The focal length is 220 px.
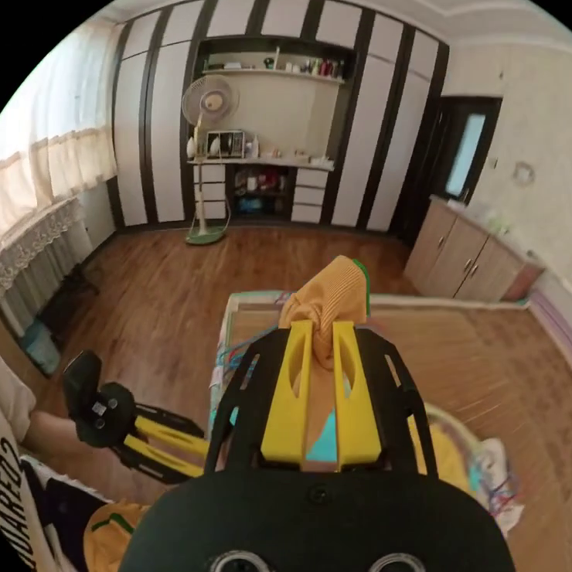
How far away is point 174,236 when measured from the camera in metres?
2.590

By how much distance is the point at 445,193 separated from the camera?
194.2 cm

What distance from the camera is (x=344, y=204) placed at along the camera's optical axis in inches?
103.59

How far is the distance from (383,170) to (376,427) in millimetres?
2966

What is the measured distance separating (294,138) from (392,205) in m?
1.530

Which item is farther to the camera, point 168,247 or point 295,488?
point 168,247

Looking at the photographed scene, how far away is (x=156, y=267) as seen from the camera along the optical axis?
201.5 cm

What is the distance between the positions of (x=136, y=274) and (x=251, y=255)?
1.174 meters

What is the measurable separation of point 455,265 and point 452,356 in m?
1.194

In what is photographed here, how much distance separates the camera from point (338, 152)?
90.35 inches

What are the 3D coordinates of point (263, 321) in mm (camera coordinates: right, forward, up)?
(-76, 700, -112)

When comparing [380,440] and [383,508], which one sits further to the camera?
[380,440]

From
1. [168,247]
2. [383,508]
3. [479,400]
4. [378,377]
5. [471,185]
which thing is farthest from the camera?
[168,247]

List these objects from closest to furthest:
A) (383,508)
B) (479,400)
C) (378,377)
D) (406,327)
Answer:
(383,508) → (378,377) → (479,400) → (406,327)

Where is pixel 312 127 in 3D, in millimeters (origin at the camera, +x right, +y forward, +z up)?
(263, 2426, 2055)

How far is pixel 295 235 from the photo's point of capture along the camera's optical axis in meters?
2.674

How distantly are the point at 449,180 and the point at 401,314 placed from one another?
86.24 inches

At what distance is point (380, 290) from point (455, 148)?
191.6cm

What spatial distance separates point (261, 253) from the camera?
2252 millimetres

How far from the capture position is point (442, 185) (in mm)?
1977

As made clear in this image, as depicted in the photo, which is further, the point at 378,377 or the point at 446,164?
the point at 446,164

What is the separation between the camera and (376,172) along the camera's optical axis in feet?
7.793

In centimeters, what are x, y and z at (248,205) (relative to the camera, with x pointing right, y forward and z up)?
(-51.2, 283.7, 106.6)
